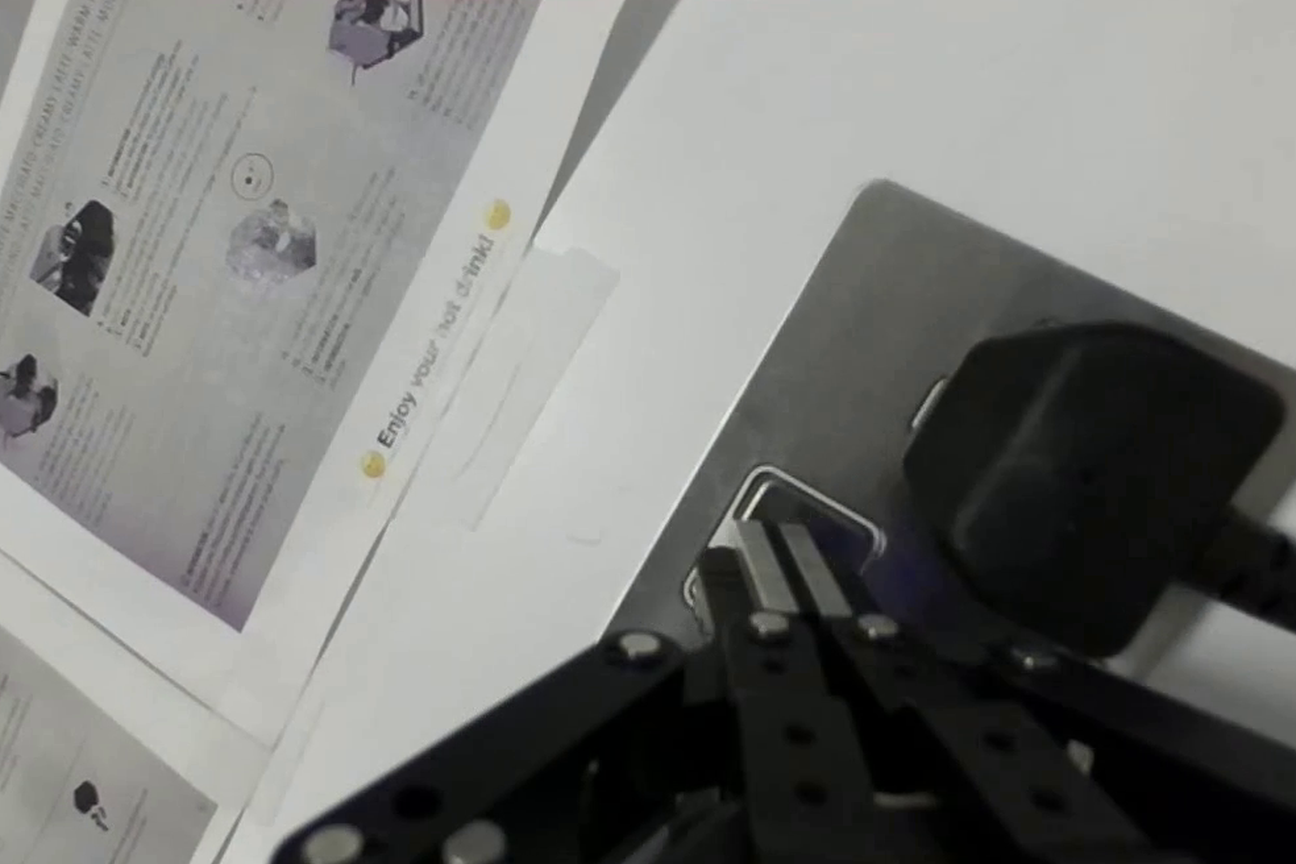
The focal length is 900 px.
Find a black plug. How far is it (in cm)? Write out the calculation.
Pixel: (1091, 478)
Edge pixels: (985, 604), (1162, 332)
Apparent size = sqrt((1162 - 985)^2 + (604 - 332)^2) = 325 px
Real size: about 4.8 cm
Depth = focal length * real size / apparent size = 900 * 4.8 / 325 = 13.3 cm
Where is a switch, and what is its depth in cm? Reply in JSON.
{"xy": [835, 520], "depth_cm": 17.6}
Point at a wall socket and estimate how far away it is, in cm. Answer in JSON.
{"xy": [921, 275], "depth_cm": 16.9}
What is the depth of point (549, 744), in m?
0.098
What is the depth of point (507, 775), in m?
0.093
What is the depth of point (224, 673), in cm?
22.4
